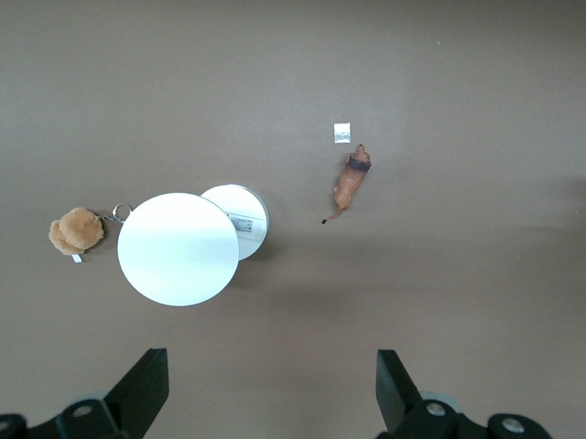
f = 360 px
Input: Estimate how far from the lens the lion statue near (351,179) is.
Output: It's roughly 50.2 centimetres from the lens.
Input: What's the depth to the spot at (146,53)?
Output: It's roughly 53.2 centimetres from the lens.
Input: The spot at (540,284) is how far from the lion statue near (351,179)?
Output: approx 36.9 centimetres
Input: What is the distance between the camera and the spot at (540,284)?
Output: Looks like 57.5 centimetres.
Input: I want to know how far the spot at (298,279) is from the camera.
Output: Depth: 57.8 centimetres.
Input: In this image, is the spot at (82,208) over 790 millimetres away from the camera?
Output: no
